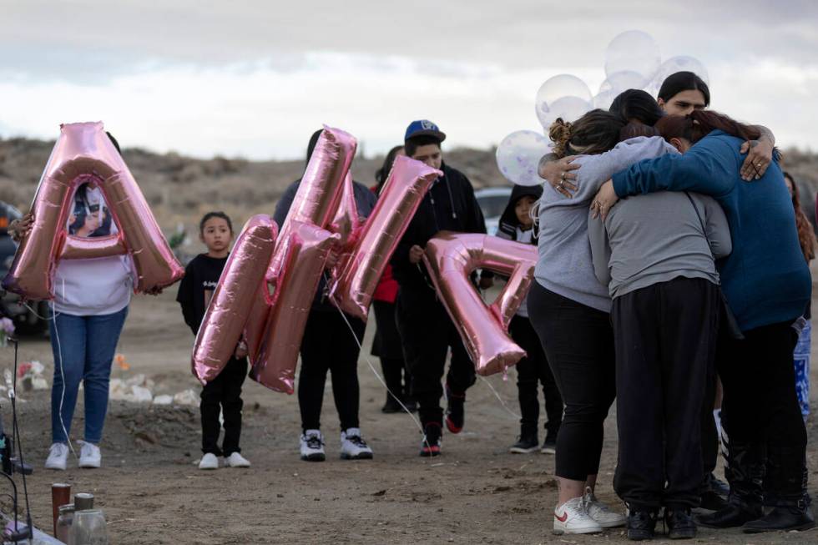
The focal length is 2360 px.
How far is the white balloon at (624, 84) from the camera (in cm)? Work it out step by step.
Endpoints: (601, 92), (647, 79)
Physical size: about 30.4 cm
Apparent size = sqrt((647 - 601)^2 + (92 - 79)^2) = 48 px
Depth = focal length * physical size / apparent size = 2360 * 30.4 / 48 = 1494.7 cm
